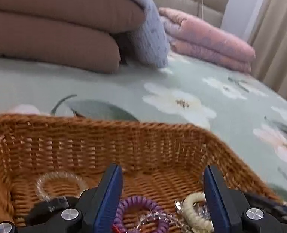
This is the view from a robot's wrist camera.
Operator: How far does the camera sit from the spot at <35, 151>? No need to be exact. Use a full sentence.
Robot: The distance between the lens and the spot at <35, 151> is 218 mm.
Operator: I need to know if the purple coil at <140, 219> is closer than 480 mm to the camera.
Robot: yep
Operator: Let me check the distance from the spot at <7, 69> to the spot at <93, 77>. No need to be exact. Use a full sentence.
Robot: The distance from the spot at <7, 69> to the spot at <93, 77> is 203 mm.
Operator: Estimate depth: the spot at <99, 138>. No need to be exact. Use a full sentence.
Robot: The distance between the lens and the spot at <99, 138> is 251 mm.
